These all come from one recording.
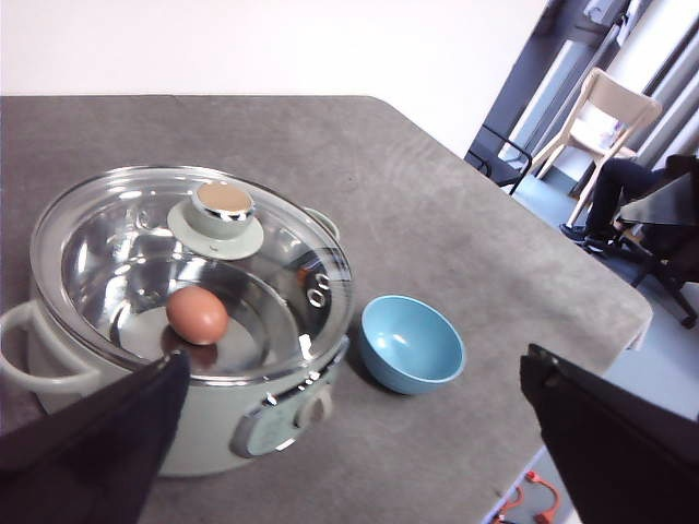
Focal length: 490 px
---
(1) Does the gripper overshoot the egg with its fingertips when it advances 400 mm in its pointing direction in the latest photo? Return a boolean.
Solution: true
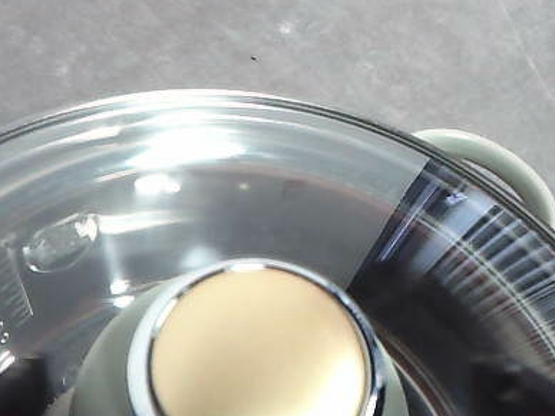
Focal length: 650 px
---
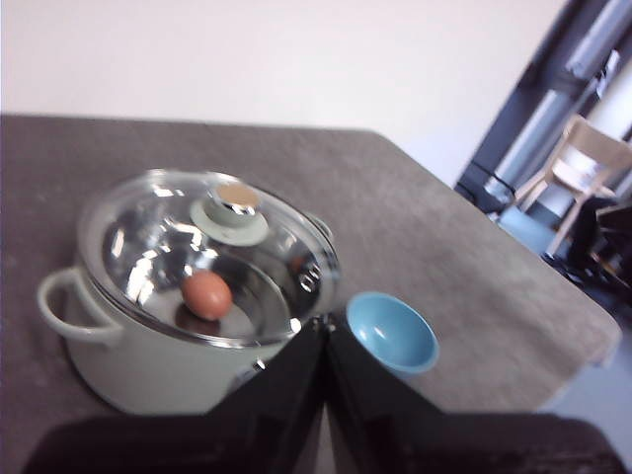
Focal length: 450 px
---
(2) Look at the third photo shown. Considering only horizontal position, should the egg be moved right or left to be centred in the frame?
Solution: right
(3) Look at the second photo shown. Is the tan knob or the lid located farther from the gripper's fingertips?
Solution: the lid
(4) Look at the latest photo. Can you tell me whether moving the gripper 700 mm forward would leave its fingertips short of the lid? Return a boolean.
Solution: false
